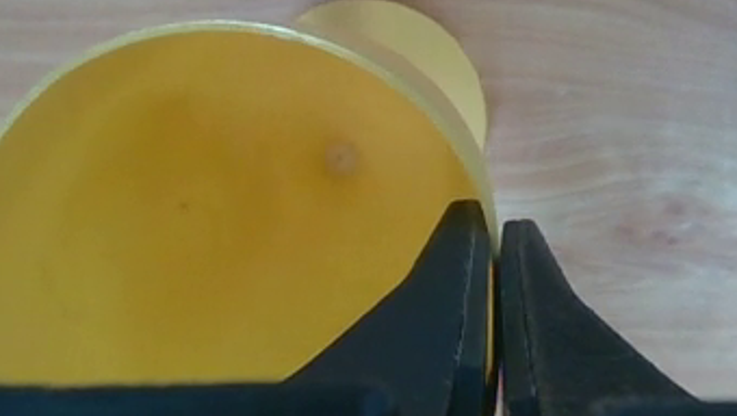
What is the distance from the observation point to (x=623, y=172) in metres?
0.31

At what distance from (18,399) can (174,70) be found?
0.404ft

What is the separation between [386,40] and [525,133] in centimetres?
5.6

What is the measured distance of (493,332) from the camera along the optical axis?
0.10 meters

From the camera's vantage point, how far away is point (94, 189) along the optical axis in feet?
0.52

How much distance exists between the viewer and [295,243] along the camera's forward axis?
0.580 ft

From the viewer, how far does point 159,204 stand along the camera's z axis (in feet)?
0.54

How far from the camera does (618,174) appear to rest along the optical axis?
307 millimetres

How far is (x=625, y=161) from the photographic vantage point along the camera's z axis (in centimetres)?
30.6

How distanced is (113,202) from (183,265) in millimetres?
17

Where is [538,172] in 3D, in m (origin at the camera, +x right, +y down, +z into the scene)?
(0.058, -0.012, 0.311)

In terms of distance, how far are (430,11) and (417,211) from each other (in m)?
0.15

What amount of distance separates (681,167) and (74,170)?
0.21m

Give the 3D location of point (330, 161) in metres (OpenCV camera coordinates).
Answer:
(-0.006, -0.009, 0.175)

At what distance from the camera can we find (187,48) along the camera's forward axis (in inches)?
6.02

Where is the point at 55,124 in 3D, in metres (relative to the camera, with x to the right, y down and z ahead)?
(-0.046, -0.013, 0.146)

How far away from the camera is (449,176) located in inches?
6.46
